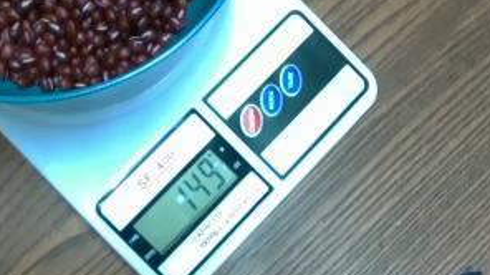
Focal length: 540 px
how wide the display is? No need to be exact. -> It's about 20 mm across.
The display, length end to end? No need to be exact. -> About 51 mm, I think.
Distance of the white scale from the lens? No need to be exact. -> 259 mm or so.
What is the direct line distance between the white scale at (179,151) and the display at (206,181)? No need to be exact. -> Roughly 19 mm in a straight line.
